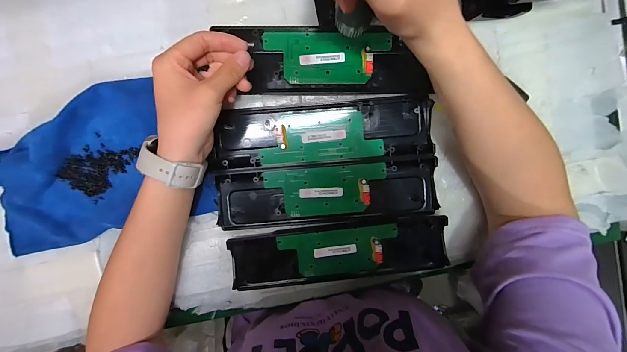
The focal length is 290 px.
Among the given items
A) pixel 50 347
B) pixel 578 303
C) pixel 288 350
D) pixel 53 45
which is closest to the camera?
pixel 578 303

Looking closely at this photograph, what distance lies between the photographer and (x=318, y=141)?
0.33 m

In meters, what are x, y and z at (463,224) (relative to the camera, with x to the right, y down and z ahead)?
(0.177, 0.058, 0.346)

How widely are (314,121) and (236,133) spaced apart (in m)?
0.09

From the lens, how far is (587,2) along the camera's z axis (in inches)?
12.87

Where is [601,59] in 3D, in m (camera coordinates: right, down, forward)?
(0.320, -0.130, 0.325)

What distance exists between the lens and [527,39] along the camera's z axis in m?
0.33

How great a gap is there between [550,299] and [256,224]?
0.909ft

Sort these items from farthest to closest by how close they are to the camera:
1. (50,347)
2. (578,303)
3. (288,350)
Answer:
(50,347), (288,350), (578,303)

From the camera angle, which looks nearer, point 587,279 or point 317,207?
point 587,279

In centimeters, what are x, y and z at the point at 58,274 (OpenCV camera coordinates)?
(-30.1, 11.7, 34.5)

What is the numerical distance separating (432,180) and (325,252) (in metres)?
0.15

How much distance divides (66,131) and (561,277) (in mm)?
486

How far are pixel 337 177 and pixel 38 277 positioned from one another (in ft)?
1.22

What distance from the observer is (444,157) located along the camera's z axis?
0.34 metres

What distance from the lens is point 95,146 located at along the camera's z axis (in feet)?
1.08

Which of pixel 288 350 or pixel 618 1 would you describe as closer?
pixel 288 350

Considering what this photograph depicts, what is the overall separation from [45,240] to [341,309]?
343 millimetres

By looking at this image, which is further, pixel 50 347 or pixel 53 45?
pixel 50 347

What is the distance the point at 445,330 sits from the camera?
260mm

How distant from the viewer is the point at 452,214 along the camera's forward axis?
34.5 centimetres

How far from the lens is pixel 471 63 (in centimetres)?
20.8

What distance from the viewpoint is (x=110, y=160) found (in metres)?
0.33
